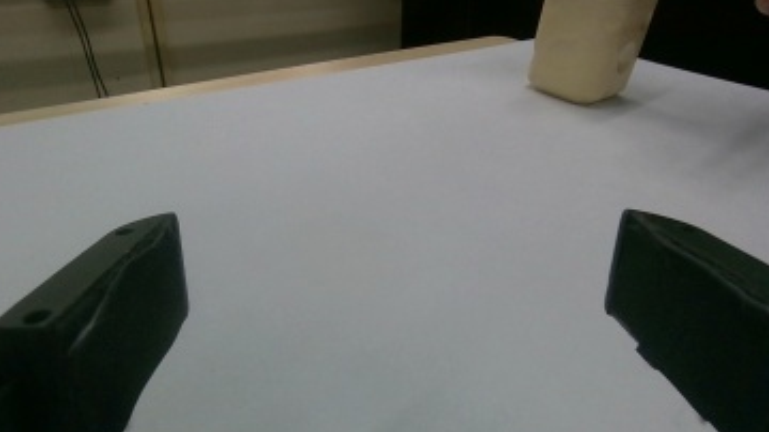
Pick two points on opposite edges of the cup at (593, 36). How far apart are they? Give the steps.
Actual size: about 9.9 cm
Edge pixels: (539, 22), (640, 49)
Apparent size = sqrt((640 - 539)^2 + (49 - 22)^2) = 105 px
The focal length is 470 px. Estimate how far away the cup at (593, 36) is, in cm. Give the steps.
Distance = focal length * actual size / apparent size = 470 * 9.9 / 105 = 44.3 cm
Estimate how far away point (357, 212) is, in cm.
28.6
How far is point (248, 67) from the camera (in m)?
1.62
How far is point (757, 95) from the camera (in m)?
0.51
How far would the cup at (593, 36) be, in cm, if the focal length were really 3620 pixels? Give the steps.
Distance = focal length * actual size / apparent size = 3620 * 9.9 / 105 = 341.3 cm
